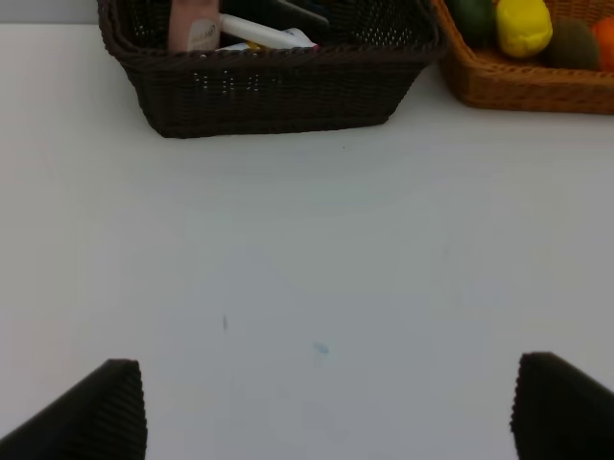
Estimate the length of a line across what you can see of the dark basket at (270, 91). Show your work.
Physical span ~ 25.6 cm
Edge pixels: (124, 69), (422, 69)
Span in the image = 422 - 124 = 298 px
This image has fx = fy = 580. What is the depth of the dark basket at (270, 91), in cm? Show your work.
Distance = focal length * physical span / span in the image = 580 * 25.6 / 298 = 49.8 cm
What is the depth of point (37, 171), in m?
0.48
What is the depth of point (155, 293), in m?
0.43
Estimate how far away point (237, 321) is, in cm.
42.4
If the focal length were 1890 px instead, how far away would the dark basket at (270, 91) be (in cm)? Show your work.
Distance = focal length * physical span / span in the image = 1890 * 25.6 / 298 = 162.4 cm
